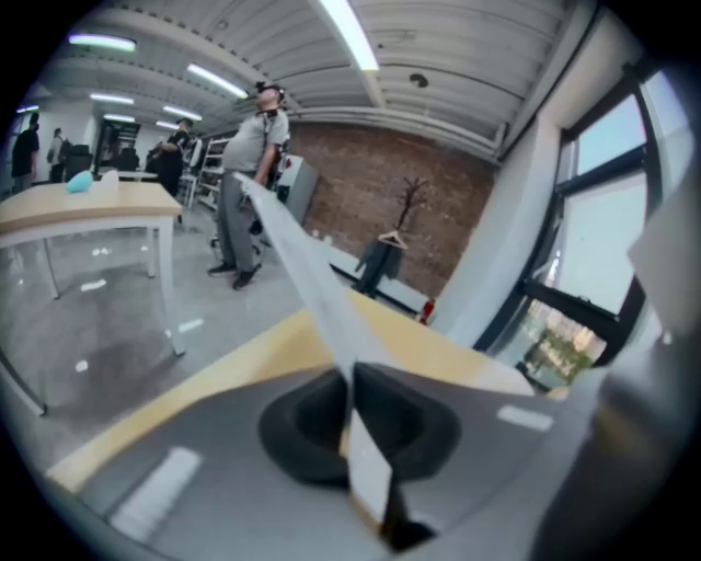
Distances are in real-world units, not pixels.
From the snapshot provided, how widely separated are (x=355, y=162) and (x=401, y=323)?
2.874 metres

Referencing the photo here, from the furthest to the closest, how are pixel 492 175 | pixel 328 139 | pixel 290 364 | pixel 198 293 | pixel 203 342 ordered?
1. pixel 328 139
2. pixel 492 175
3. pixel 198 293
4. pixel 203 342
5. pixel 290 364

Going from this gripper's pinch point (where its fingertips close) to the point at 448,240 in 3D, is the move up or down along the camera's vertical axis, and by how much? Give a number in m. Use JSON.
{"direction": "up", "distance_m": 0.626}

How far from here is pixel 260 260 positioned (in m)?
2.028

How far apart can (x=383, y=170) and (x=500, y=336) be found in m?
2.576

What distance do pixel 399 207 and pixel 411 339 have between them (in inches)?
92.64

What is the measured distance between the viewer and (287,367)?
16.5 cm

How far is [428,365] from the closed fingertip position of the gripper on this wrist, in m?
0.219

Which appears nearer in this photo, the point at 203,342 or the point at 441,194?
the point at 203,342

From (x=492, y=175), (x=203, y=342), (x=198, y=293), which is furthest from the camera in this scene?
(x=492, y=175)

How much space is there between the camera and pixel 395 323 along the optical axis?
359 mm

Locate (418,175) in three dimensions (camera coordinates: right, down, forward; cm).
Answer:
(96.3, -154.1, 206.2)

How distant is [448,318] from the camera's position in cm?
143.7

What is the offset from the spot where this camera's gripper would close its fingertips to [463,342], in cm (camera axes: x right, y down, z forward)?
(92.0, 45.6, 106.9)

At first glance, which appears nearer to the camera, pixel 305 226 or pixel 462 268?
pixel 462 268

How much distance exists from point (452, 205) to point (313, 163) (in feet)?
8.139

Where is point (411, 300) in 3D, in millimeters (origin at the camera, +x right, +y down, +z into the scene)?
(887, 291, 2405)

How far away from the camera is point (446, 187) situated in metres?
1.951

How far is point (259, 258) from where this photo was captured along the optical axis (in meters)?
2.063

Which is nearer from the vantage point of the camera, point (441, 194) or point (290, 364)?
point (290, 364)

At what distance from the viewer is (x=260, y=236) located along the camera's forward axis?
252.6 centimetres

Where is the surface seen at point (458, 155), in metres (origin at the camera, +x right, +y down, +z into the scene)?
(1.520, -1.824, 1.779)

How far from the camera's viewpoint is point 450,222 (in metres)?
2.019

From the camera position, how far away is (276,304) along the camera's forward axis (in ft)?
4.607

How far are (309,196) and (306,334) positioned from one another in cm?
299.4

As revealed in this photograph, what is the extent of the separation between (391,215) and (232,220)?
2025mm

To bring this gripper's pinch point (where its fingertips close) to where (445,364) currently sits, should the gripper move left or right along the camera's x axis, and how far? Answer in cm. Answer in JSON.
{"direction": "right", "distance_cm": 17.2}
